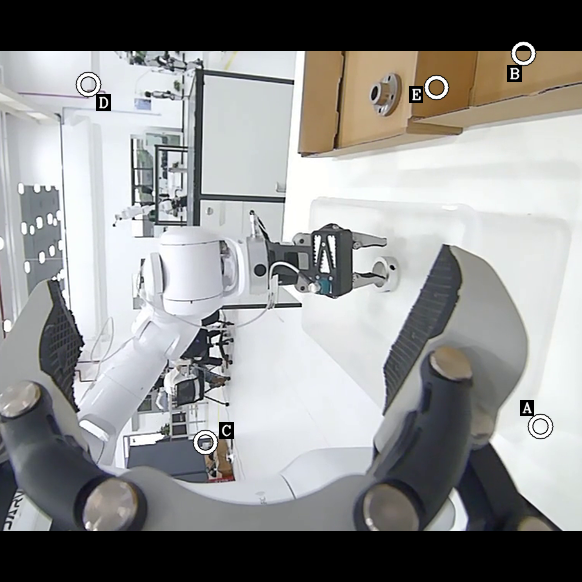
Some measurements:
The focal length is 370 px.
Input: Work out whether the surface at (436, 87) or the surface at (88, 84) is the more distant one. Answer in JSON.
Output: {"result": "surface at (88, 84)"}
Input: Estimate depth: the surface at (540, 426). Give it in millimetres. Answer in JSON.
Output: {"result_mm": 328}
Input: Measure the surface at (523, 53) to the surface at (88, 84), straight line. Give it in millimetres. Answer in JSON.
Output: {"result_mm": 6579}
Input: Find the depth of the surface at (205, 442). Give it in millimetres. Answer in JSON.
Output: {"result_mm": 4968}
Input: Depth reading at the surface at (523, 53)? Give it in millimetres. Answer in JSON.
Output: {"result_mm": 312}
